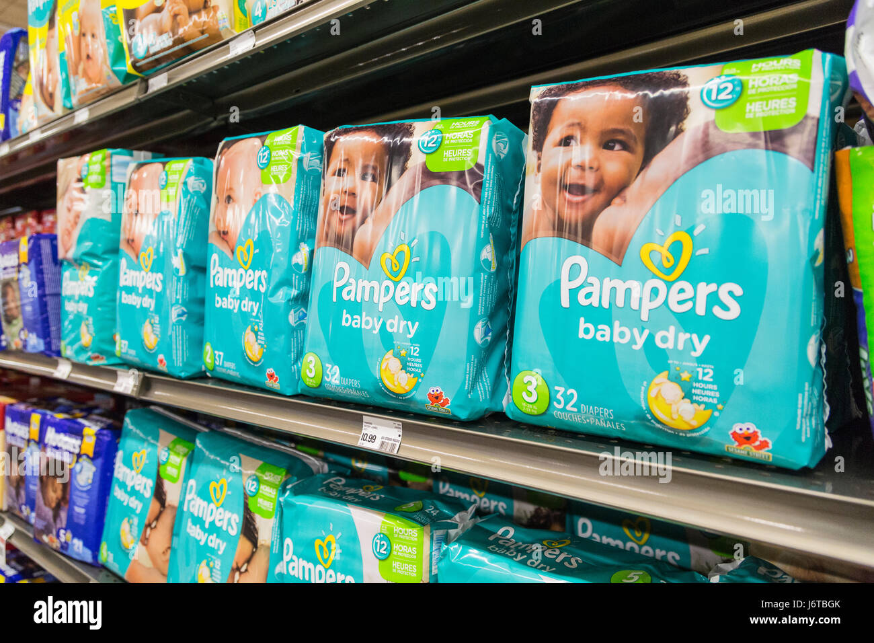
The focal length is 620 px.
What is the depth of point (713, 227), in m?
0.37
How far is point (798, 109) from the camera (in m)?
0.35
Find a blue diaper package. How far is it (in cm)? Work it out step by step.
Pixel: (681, 256)
Opposite edges: (656, 442), (705, 67)
Apparent span = sqrt((705 - 656)**2 + (442 - 67)**2) = 378 px
True span ~ 23.0 cm
Distance = focal length * true span / apparent span = 620 * 23.0 / 378 = 37.7 cm
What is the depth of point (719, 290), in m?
0.36
